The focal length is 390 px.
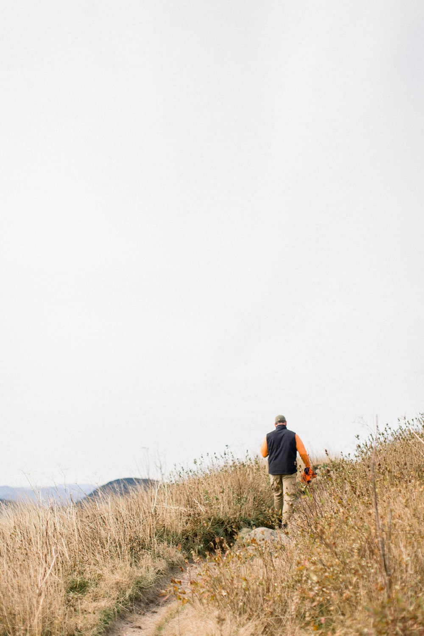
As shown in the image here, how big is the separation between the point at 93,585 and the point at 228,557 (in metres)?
2.46

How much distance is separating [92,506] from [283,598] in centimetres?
474

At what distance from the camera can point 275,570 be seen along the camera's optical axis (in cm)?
383

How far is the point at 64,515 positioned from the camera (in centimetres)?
646

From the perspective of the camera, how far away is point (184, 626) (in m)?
3.98

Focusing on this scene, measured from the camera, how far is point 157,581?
5.81 metres

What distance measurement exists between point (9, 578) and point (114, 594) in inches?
53.2

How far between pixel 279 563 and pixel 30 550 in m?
3.60

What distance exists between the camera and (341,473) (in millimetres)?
6613

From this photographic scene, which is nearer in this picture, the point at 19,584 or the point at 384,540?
the point at 384,540

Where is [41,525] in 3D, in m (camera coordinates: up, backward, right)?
(-3.25, -6.14, -2.66)

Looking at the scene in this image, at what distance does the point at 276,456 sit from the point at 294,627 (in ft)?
16.4

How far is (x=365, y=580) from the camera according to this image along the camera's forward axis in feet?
9.73

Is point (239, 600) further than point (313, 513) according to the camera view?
No

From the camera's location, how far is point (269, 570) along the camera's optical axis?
3828 mm

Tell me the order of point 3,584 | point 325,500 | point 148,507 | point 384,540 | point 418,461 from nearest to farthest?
point 384,540
point 3,584
point 325,500
point 418,461
point 148,507

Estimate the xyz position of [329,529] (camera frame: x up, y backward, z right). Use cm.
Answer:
(-199, -369, 111)

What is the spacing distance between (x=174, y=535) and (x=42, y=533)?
227 cm

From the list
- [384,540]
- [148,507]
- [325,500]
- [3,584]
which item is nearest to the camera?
[384,540]

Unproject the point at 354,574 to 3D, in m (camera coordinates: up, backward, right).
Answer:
(-2.03, -3.10, 1.12)

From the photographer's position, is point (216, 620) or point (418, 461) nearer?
point (216, 620)

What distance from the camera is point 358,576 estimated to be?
2.96 meters

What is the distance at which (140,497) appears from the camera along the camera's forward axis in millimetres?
7809
